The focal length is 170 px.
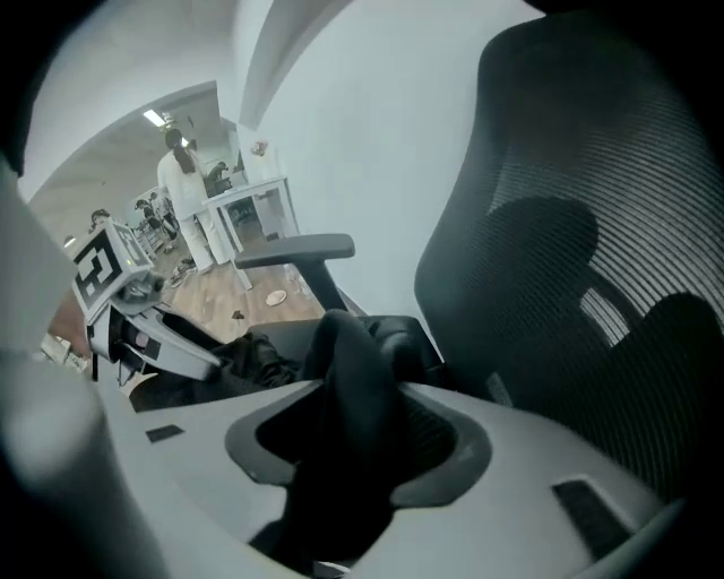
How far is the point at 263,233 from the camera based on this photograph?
2.081 meters

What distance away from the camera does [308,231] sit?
42.01 inches

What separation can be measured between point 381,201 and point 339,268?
494mm

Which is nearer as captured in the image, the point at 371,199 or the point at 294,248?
the point at 294,248

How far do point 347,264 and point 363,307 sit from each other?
225 mm

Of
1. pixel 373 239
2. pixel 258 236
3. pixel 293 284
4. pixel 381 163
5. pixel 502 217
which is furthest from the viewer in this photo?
pixel 258 236

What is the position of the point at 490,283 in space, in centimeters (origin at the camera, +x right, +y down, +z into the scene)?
(12.2, -0.7, 14.2)

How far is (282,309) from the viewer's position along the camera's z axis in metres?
1.036

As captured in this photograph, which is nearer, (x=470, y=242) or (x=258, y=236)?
(x=470, y=242)

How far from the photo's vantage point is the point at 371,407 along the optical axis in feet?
0.294

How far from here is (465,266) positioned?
6.77 inches

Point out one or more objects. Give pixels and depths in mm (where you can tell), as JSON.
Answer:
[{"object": "bag", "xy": [345, 396], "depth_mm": 95}, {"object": "mesh backrest", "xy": [589, 225]}]

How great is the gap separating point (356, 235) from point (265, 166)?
1006mm

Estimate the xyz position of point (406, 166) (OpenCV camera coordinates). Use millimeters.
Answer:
(96, -275, 325)

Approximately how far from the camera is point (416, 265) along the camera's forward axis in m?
0.446

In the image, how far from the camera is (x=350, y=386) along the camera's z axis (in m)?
0.096

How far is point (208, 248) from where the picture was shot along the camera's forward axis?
1769mm

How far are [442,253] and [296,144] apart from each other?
3.085 feet
